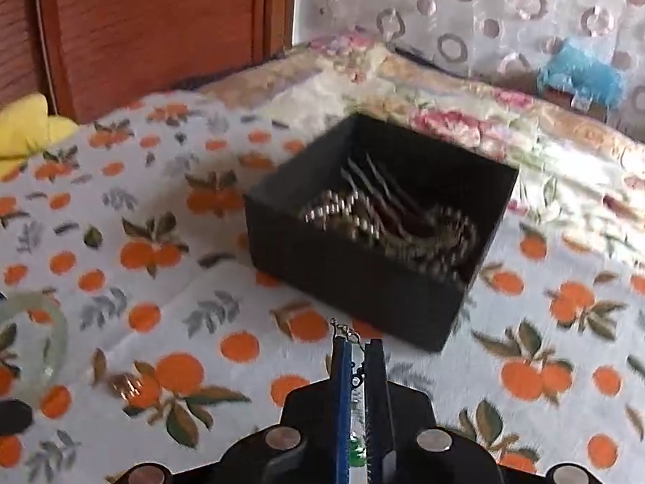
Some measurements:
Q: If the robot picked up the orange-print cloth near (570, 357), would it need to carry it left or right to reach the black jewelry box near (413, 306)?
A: left
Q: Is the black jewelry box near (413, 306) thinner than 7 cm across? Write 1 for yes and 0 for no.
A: 0
